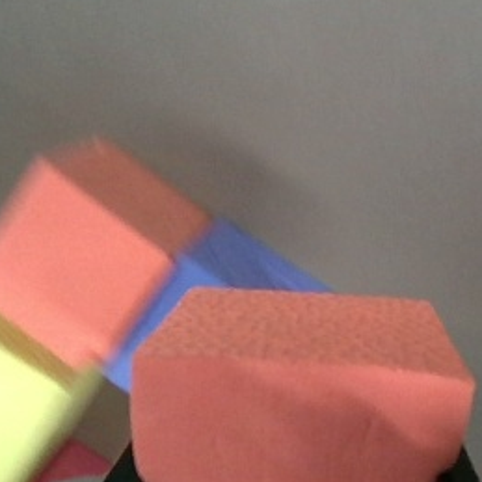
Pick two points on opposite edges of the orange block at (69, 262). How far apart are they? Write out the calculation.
Physical size ≈ 7.9 cm
Endpoints: (22, 326), (141, 166)
Apparent size = √((141 − 22)² + (326 − 166)²) = 199 px
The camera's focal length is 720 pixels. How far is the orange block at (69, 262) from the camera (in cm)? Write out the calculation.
Distance from the camera = focal length × physical size ÷ apparent size = 720 × 7.9 ÷ 199 = 28.6 cm
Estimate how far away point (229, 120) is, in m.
0.306
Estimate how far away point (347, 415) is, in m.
0.123
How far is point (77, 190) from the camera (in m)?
0.256
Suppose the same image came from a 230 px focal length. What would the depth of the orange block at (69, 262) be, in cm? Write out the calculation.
Distance from the camera = focal length × physical size ÷ apparent size = 230 × 7.9 ÷ 199 = 9.1 cm
